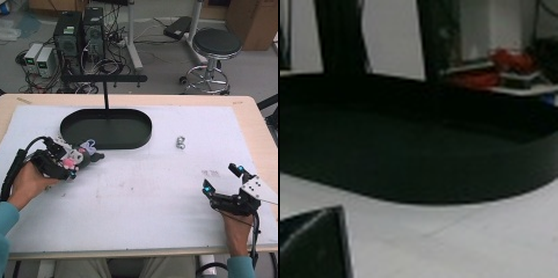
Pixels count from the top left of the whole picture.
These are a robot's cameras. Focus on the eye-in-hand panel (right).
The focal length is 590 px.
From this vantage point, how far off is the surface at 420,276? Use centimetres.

26.3 centimetres.

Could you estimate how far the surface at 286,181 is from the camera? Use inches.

15.5 inches.

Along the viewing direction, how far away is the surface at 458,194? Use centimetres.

33.6 centimetres.

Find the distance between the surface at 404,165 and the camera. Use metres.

0.339 metres.

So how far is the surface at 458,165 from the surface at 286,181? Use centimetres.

11.9 centimetres.

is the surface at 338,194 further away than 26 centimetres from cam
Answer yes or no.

Yes.

